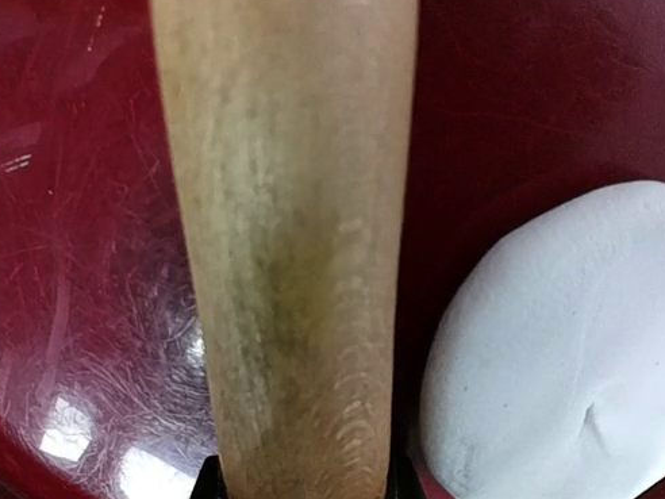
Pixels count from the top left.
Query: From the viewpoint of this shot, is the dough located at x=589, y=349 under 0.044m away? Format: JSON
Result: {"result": false}
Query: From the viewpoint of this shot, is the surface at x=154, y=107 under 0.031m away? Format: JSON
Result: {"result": false}
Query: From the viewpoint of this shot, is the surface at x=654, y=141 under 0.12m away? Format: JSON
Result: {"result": true}
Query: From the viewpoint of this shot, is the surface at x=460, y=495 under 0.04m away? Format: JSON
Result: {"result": false}
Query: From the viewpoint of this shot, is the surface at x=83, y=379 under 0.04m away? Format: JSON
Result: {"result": false}
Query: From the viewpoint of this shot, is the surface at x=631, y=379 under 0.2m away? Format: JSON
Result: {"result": true}
